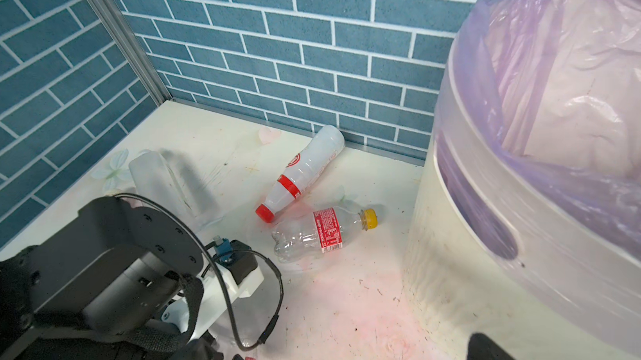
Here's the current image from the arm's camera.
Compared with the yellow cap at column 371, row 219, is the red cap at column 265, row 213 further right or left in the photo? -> left
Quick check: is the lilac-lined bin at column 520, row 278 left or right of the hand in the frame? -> right
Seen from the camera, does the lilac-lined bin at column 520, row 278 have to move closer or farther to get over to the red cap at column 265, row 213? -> farther
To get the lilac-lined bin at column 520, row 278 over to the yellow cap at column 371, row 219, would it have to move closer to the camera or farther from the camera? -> farther
